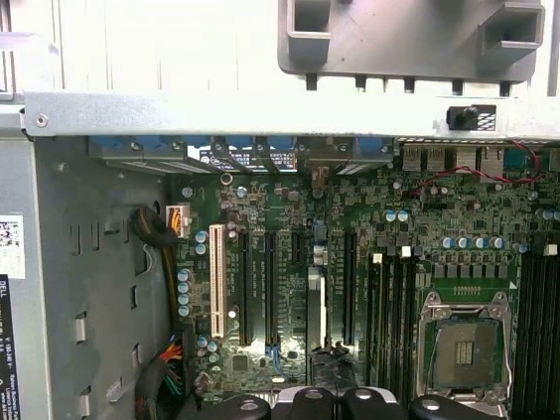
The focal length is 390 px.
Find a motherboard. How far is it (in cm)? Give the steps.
Location: (390, 263)
Edge pixels: (178, 268), (531, 284)
Apparent size = √((531 − 178)² + (284 − 268)²) = 353 px
True size ≈ 28.1 cm
Distance from the camera = focal length × true size ÷ apparent size = 390 × 28.1 ÷ 353 = 31.0 cm
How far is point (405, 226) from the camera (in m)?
0.307
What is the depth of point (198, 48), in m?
0.309
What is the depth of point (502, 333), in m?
0.317
